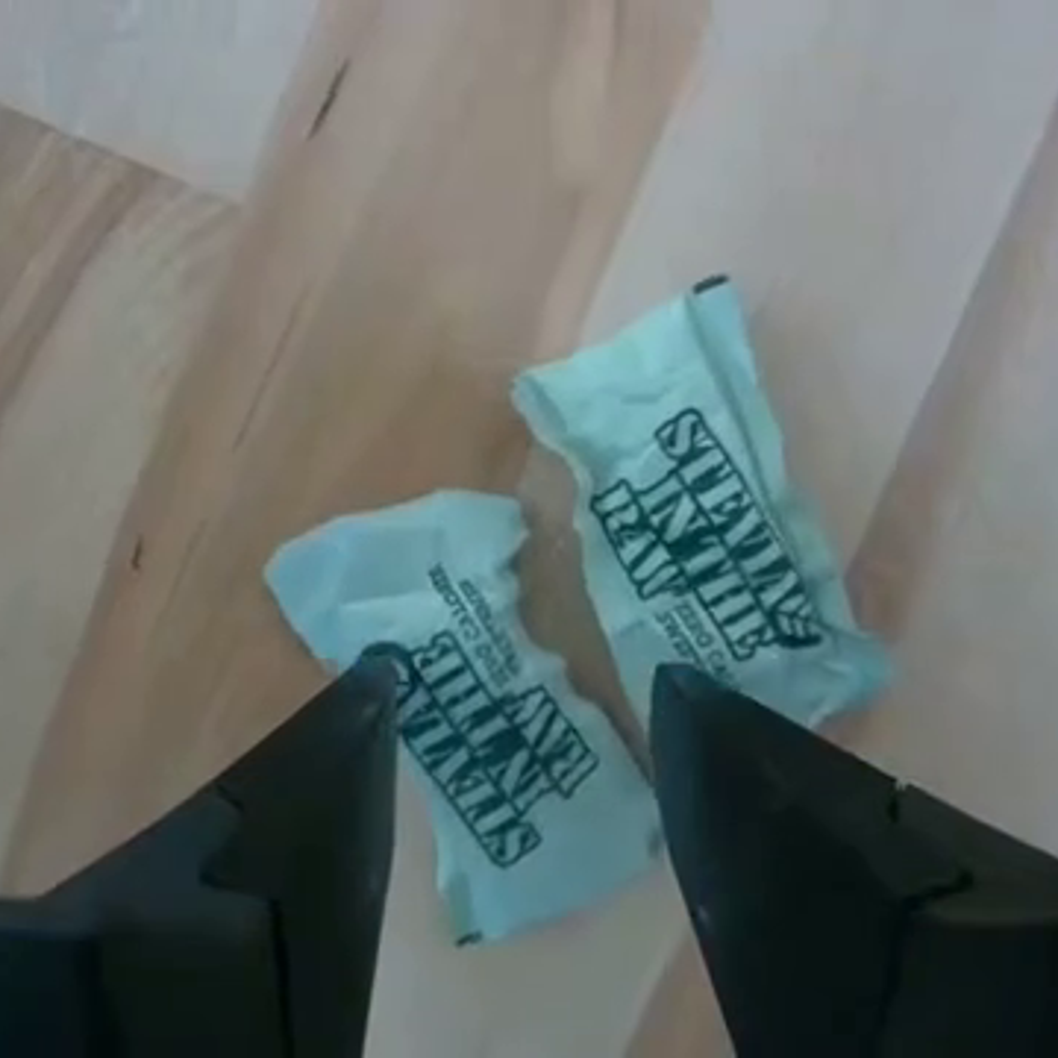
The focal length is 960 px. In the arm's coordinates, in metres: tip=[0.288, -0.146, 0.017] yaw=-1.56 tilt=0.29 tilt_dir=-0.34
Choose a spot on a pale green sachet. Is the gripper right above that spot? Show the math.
Pale green sachet: at (486, 771)
Spot straight below the gripper: (518, 691)
Gap right in the picture ≈ -0.003 m
Gap up in the picture ≈ -0.011 m
Picture right, in the arm's axes = (cos(yaw), sin(yaw)) = (cos(-1.56), sin(-1.56)) = (0.011, -1.000)
Picture up, in the arm's axes = (-sin(yaw), cos(yaw)) = (1.000, 0.011)
Move = gap right × picture right + gap up × picture up = -0.003 × (0.011, -1.000) + (-0.011) × (1.000, 0.011) = (-0.011, 0.003) m
Goal = tip + move = (0.288, -0.146) + (-0.011, 0.003) = (0.277, -0.143) m
Distance to move = √((-0.011)² + 0.003²) = 0.011 m
Lined up (within 0.02 m)? 0.011 < 0.02, so yes
